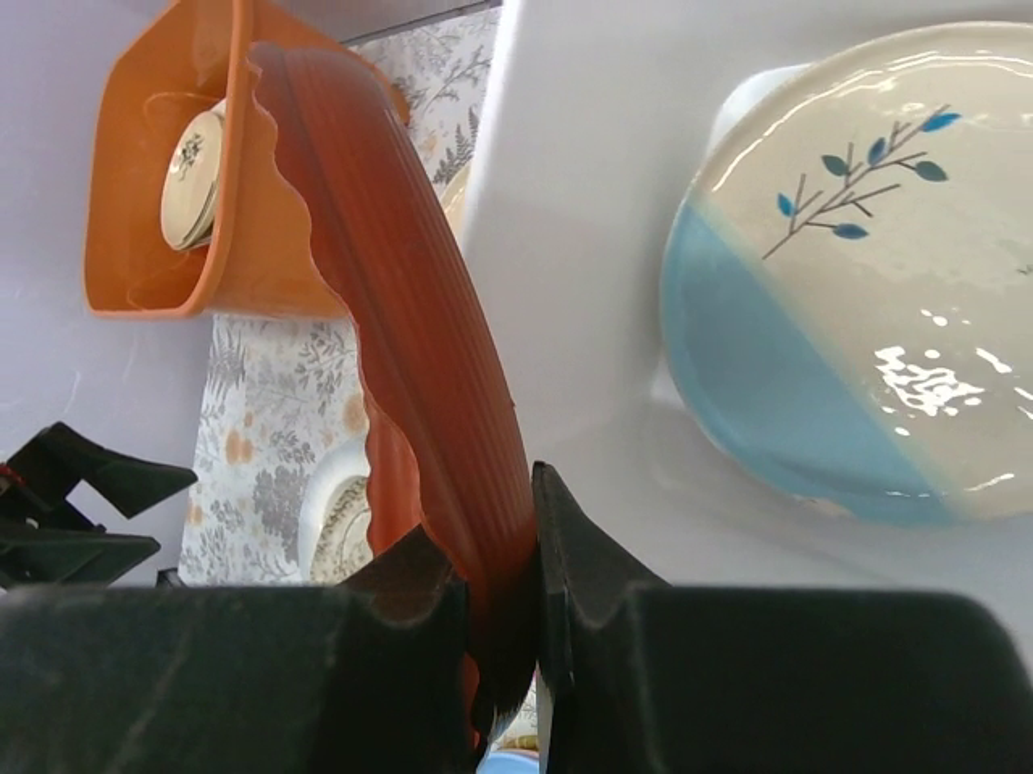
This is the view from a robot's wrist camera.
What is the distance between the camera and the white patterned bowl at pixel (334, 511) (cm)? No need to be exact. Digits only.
58
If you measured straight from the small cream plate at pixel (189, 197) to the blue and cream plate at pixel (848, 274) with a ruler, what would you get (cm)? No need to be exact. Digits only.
68
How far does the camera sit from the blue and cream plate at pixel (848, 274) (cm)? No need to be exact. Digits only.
28
